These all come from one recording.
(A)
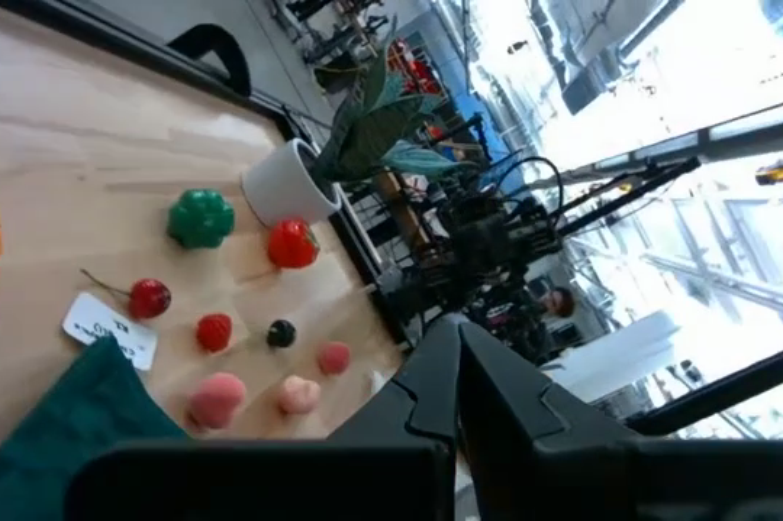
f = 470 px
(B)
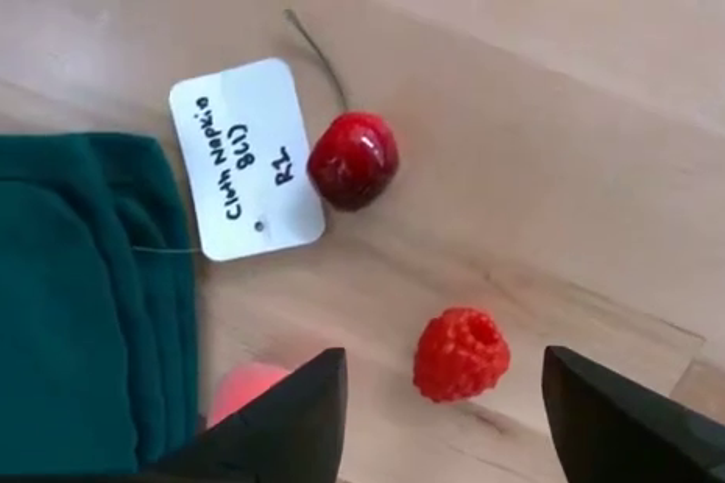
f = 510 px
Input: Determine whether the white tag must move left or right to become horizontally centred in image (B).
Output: right
